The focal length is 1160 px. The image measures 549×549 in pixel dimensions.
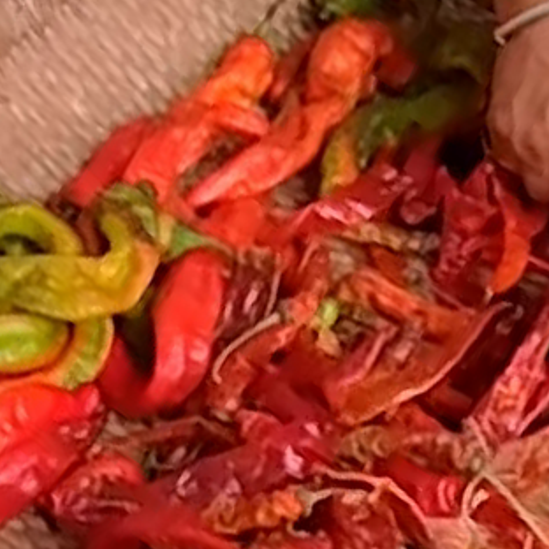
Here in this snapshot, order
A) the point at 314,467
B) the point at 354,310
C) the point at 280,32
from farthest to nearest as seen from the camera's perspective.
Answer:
1. the point at 280,32
2. the point at 354,310
3. the point at 314,467

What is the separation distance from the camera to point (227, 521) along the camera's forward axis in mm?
404

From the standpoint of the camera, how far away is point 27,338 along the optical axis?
45.8 cm

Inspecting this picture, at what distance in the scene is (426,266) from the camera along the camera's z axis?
55.8 centimetres

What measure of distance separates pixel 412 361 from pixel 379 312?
0.149 feet

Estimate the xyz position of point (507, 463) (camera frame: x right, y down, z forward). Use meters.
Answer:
(0.088, 0.072, 0.444)

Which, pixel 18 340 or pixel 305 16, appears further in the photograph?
pixel 305 16

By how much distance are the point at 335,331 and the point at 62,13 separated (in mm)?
211

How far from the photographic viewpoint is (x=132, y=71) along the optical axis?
60.4 centimetres

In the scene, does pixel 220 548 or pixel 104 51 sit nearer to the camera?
pixel 220 548

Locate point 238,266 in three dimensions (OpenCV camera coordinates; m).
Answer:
(-0.016, -0.003, 0.503)

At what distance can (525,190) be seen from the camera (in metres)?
0.566

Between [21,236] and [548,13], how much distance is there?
0.255 metres

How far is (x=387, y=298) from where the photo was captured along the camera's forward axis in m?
0.532

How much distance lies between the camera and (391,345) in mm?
493

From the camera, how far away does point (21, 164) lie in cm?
55.9

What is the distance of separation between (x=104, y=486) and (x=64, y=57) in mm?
239

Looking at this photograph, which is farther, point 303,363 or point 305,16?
point 305,16

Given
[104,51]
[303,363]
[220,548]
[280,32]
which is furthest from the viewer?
[280,32]

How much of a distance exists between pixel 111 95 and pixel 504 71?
0.645 ft

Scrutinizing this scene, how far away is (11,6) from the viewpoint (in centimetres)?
54.8

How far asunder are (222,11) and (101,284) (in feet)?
0.777

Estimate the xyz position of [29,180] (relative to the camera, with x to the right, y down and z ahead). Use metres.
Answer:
(-0.119, -0.046, 0.557)
